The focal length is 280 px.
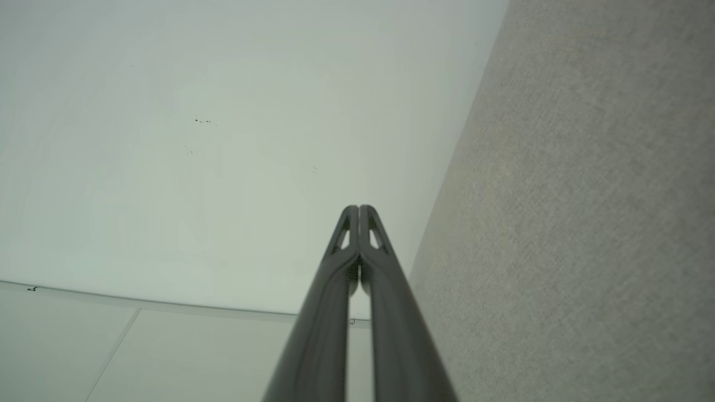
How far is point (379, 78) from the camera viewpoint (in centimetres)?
48.9

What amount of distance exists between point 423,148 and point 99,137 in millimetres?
665

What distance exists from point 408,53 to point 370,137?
0.16 m

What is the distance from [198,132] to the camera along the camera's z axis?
1.786 feet

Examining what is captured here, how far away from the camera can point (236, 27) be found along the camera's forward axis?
1.492ft

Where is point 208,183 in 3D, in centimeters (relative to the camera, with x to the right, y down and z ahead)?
(-32.5, -3.2, 60.0)

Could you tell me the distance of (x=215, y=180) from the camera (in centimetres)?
59.6

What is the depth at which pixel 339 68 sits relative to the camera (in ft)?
1.58

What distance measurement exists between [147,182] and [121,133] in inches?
4.40

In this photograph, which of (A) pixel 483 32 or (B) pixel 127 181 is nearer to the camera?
(A) pixel 483 32

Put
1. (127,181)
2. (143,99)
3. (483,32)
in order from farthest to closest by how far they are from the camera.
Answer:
(127,181)
(143,99)
(483,32)

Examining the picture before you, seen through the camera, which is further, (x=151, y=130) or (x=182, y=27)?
(x=151, y=130)

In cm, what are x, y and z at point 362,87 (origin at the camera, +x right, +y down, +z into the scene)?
(1.0, -20.0, 49.6)

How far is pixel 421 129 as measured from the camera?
52.9 centimetres

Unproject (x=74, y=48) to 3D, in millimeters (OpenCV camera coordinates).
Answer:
(-508, -270, 463)

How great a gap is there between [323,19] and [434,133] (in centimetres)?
27.9

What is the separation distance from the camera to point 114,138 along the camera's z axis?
1.805 feet

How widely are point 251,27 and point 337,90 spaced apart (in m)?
0.17

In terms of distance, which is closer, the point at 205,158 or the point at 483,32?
the point at 483,32

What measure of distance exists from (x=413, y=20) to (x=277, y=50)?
23.4 cm

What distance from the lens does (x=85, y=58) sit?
1.555ft

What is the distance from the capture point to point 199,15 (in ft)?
1.46

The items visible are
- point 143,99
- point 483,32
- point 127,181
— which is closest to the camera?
point 483,32
